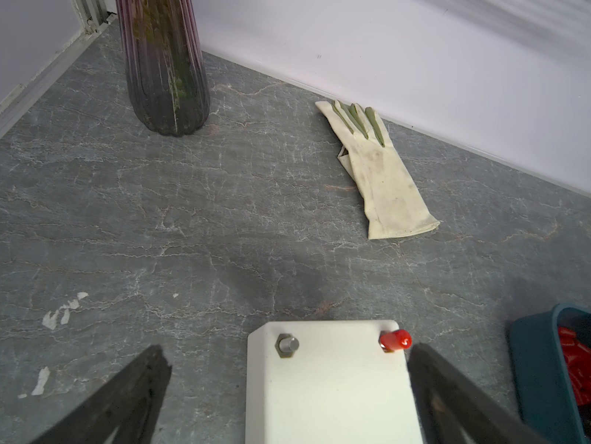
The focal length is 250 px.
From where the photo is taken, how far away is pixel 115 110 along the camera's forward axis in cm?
33.2

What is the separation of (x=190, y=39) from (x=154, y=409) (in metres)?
0.32

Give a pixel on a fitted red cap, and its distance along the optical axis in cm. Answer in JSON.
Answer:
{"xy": [395, 340], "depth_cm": 18.2}

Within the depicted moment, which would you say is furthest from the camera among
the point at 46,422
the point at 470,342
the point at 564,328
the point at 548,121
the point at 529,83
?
the point at 548,121

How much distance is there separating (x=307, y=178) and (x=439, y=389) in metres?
0.32

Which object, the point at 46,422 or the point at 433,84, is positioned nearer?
the point at 46,422

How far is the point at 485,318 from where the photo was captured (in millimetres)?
369

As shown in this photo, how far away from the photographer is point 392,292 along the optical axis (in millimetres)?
342

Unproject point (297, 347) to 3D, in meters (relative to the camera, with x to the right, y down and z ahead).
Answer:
(0.001, 0.080, 0.170)

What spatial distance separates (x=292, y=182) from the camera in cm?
36.9

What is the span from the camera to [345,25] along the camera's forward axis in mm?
411

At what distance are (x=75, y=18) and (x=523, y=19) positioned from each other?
2.315 feet

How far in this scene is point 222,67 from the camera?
42.8 cm

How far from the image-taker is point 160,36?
25.5 cm

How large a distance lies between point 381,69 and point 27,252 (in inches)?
21.95

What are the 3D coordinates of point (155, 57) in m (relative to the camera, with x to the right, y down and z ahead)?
(-0.157, -0.173, 0.269)

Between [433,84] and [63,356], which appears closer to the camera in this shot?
[63,356]

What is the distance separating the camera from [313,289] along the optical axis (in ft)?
1.02
